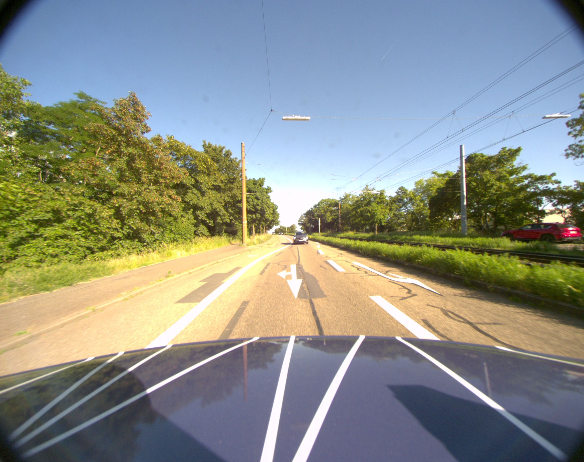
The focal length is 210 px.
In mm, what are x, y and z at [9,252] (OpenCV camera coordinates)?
(-9627, 665, 6951)

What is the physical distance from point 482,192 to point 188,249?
35.2 m

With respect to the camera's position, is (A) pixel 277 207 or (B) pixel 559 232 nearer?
(B) pixel 559 232

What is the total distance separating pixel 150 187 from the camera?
43.2ft

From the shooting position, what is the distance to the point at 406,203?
180ft

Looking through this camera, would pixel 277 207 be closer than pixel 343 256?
No

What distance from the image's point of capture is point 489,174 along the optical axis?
80.1 feet

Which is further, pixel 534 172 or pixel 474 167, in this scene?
pixel 474 167

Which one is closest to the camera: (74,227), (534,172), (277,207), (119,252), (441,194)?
(74,227)

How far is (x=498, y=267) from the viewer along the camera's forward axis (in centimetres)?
518

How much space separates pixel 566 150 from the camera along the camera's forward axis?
17.3m

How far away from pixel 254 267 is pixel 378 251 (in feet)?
21.0

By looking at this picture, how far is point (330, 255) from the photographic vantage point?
12807mm

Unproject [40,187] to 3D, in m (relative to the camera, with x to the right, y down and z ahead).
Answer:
(-19.85, -3.57, 16.10)

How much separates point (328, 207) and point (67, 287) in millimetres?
73585

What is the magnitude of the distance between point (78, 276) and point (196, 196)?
1532cm

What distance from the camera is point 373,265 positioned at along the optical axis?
8.99 meters

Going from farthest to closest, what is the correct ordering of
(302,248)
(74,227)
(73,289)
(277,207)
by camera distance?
1. (277,207)
2. (302,248)
3. (74,227)
4. (73,289)

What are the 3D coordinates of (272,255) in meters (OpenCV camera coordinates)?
(-1.49, 1.59, 15.06)

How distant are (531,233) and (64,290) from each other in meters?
28.3

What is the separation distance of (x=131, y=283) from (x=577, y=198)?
4049 cm

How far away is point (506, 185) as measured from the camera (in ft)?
80.9

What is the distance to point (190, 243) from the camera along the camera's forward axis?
57.3ft
